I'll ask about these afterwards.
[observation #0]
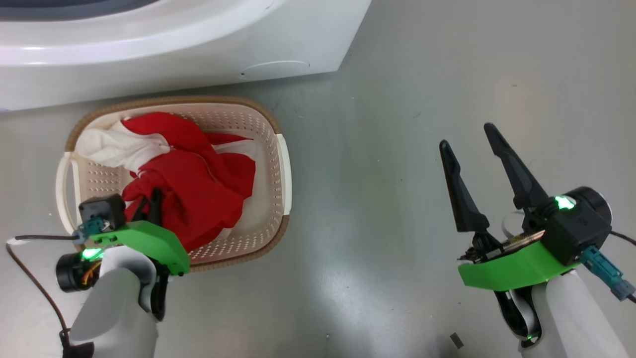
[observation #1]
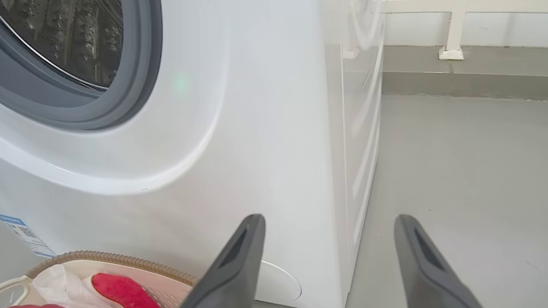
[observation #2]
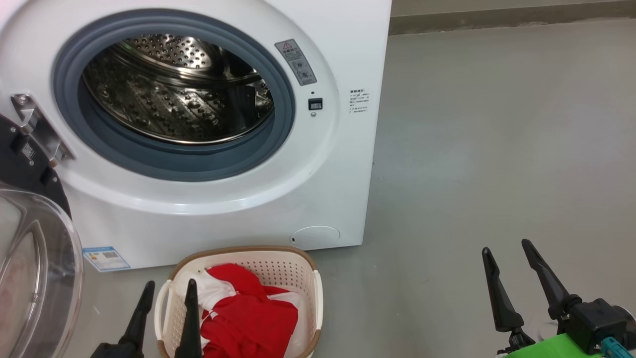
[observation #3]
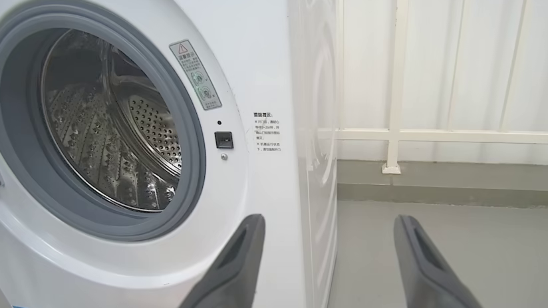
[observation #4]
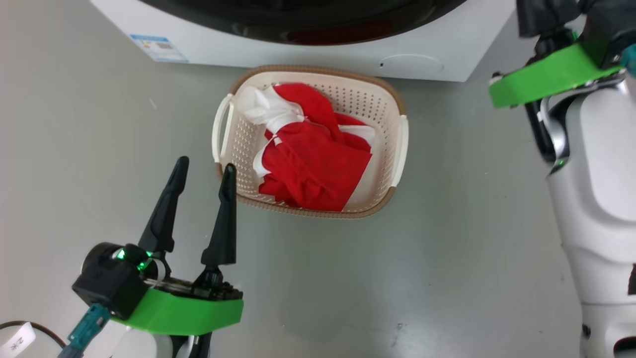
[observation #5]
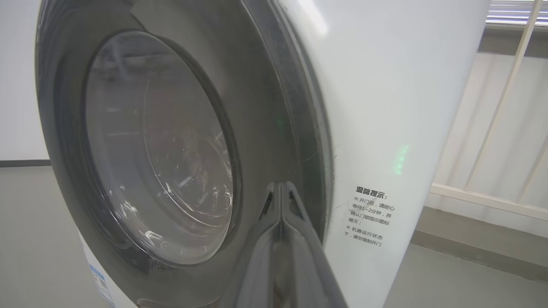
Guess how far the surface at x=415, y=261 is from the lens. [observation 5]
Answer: 76.1 cm
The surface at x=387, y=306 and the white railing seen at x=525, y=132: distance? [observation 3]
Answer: 94.1 cm
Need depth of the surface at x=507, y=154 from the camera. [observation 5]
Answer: 84.6 cm
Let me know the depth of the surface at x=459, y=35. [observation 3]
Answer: 117.1 cm
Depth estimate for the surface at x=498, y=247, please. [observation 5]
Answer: 77.3 cm
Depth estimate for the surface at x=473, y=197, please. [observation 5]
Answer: 95.7 cm
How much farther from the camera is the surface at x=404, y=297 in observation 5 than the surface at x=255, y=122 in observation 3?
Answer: 22.1 cm
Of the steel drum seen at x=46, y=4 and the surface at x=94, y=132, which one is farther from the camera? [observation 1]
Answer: the steel drum seen at x=46, y=4
